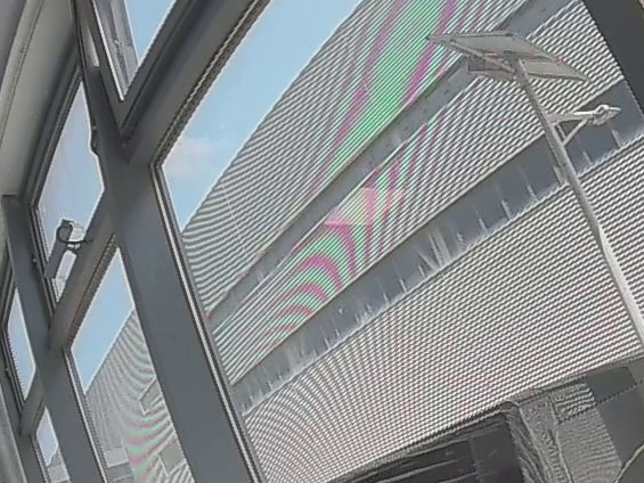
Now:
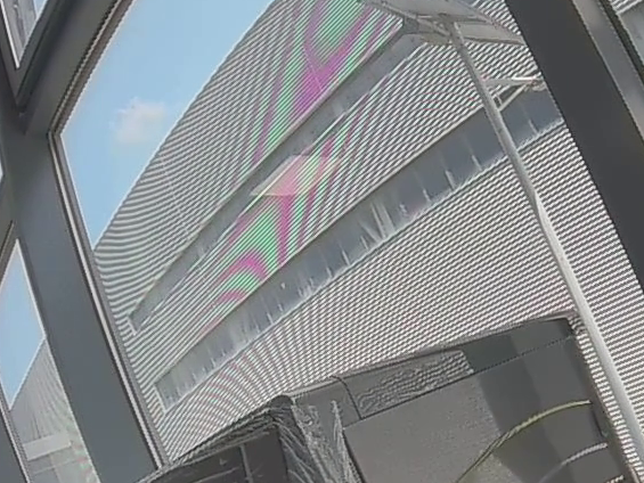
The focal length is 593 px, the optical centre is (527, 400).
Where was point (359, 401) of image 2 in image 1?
[558, 406]
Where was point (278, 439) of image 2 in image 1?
[508, 433]
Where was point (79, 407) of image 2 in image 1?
[177, 417]
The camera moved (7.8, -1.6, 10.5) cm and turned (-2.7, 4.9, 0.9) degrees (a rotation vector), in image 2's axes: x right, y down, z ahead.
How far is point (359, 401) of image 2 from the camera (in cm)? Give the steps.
In image 1: (558, 406)
Lens distortion: small
Corrected for the turn = (558, 406) rotated by (2.7, -4.9, -0.9) degrees = (507, 378)
Parallax in x = 507 − 359 = 148 px
Pixels from centre = 507 − 527 = -20 px
Depth = (focal length × move right − pixels from centre × move ahead) ÷ parallax = (593 × 7.8 − (-20) × 10.5) ÷ 148 = (4625.4 − (-210)) ÷ 148 = 4835.4 ÷ 148 = 32.7 cm
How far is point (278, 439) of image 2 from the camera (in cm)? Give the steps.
In image 1: (508, 433)
Lens distortion: too large to triangulate
Depth by eye ≈ 28.4 cm
